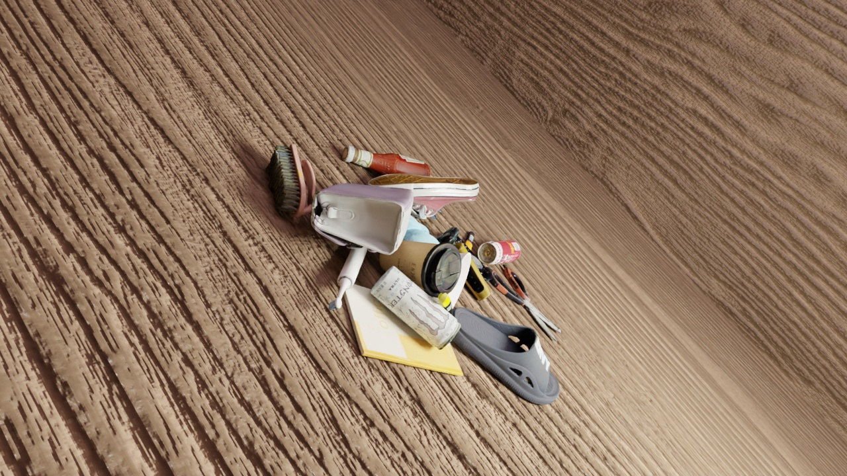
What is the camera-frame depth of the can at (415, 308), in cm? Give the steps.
Opposite edges: (380, 278), (453, 339)
Physical size across the line of sight ≈ 15.2 cm
Size in the image = √((453 − 380)² + (339 − 278)²) = 95 px
Focal length ≈ 610 px
Distance from the camera = focal length × physical size ÷ size in the image = 610 × 15.2 ÷ 95 = 97.6 cm
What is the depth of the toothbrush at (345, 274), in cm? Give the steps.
Opposite edges: (360, 247), (334, 310)
Physical size across the line of sight ≈ 10.6 cm
Size in the image = √((360 − 334)² + (310 − 247)²) = 68 px
Distance from the camera = focal length × physical size ÷ size in the image = 610 × 10.6 ÷ 68 = 95.1 cm
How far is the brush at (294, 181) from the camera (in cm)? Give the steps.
Opposite edges: (279, 145), (299, 217)
Physical size across the line of sight ≈ 12.5 cm
Size in the image = √((299 − 279)² + (217 − 145)²) = 75 px
Distance from the camera = focal length × physical size ÷ size in the image = 610 × 12.5 ÷ 75 = 101.7 cm
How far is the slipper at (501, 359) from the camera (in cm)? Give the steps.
Opposite edges: (454, 309), (559, 393)
Physical size across the line of sight ≈ 24.0 cm
Size in the image = √((559 − 454)² + (393 − 309)²) = 134 px
Distance from the camera = focal length × physical size ÷ size in the image = 610 × 24.0 ÷ 134 = 109.3 cm
